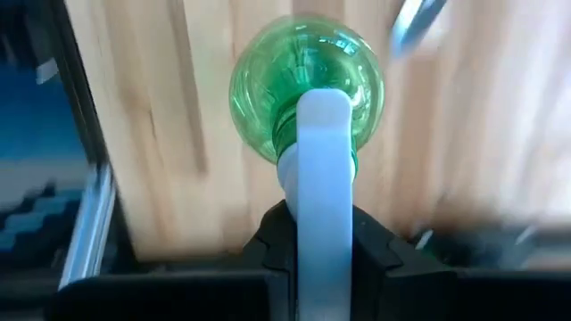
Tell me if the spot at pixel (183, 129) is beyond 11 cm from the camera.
yes

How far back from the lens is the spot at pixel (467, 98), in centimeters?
26.7 cm

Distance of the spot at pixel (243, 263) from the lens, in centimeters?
6.1 cm

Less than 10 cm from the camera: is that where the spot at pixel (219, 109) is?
no

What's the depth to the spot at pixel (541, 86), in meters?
0.271 m

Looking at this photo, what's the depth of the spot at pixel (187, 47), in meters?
0.228 m

